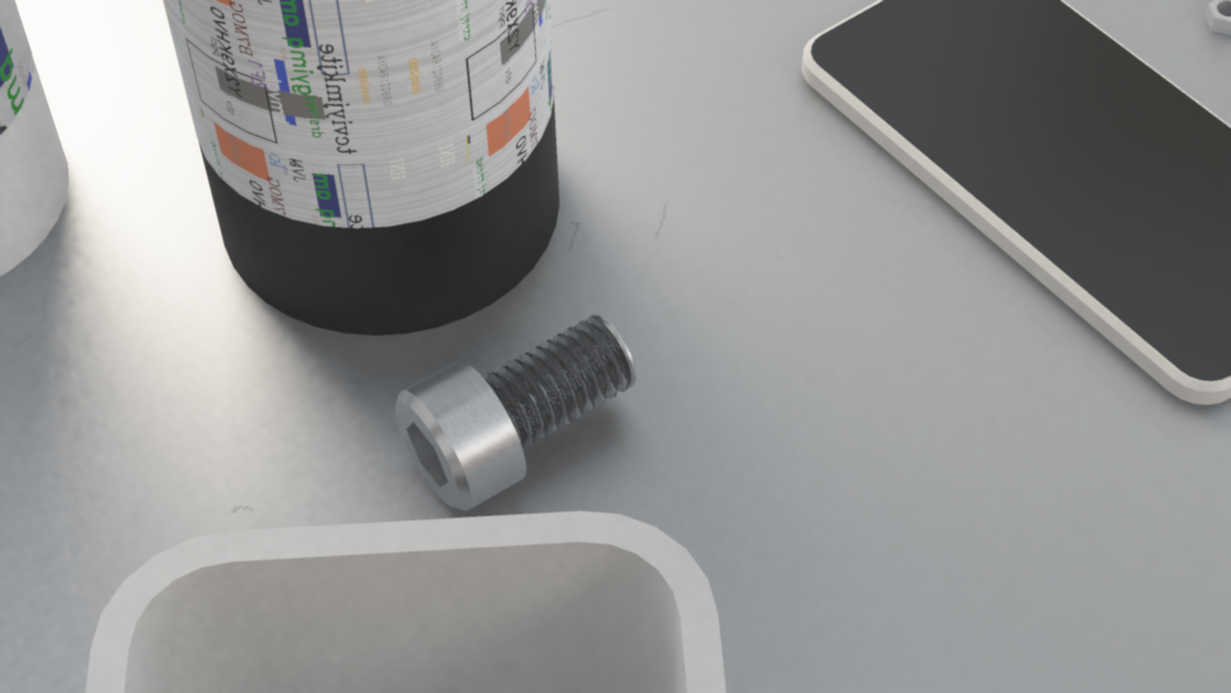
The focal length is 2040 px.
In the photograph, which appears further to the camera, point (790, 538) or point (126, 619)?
point (790, 538)

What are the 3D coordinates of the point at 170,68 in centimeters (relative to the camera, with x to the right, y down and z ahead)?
(-12.3, -7.7, 56.3)

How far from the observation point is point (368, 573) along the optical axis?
0.366 metres

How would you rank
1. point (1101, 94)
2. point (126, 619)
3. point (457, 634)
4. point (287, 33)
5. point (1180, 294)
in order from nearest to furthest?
point (126, 619) → point (457, 634) → point (287, 33) → point (1180, 294) → point (1101, 94)

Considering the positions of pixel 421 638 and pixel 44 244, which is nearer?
pixel 421 638

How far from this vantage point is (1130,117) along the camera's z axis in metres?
0.535

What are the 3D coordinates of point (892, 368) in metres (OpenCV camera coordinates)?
(0.067, 0.005, 0.495)

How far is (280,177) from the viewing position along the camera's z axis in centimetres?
46.3

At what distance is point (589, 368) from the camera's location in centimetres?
46.8

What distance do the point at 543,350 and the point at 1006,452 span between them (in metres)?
0.111

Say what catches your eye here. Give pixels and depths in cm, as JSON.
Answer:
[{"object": "bolt", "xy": [507, 409], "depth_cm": 46.0}]

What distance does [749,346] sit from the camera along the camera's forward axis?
500 millimetres

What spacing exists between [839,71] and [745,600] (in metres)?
0.162

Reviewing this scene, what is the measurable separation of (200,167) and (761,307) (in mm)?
154

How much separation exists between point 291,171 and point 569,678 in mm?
137

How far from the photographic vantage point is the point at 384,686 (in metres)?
0.398

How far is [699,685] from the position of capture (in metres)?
0.344

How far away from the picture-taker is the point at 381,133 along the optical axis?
1.471 feet
